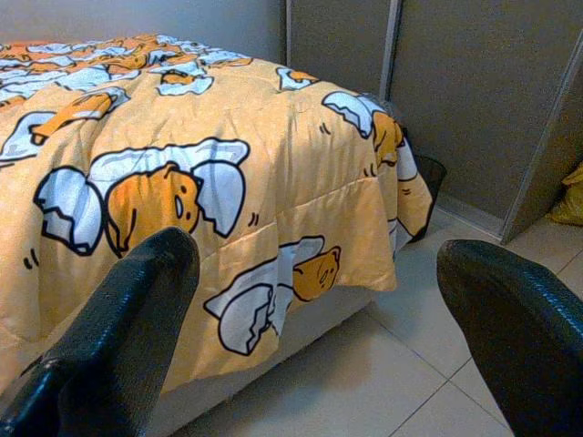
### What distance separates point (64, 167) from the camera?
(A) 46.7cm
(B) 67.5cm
A

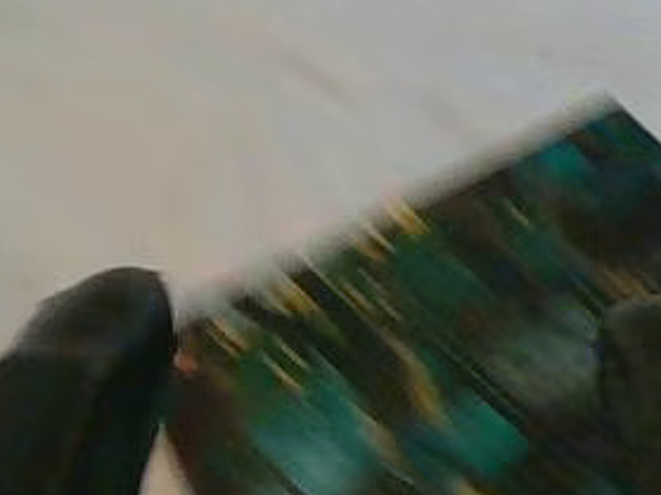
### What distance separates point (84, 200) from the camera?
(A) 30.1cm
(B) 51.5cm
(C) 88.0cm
A

